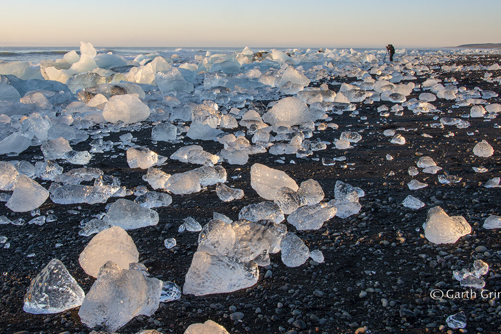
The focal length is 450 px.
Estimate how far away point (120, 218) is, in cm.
327.2
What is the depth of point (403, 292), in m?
2.46
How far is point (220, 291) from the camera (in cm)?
254.4
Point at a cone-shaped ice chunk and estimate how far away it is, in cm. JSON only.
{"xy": [119, 297], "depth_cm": 235.1}
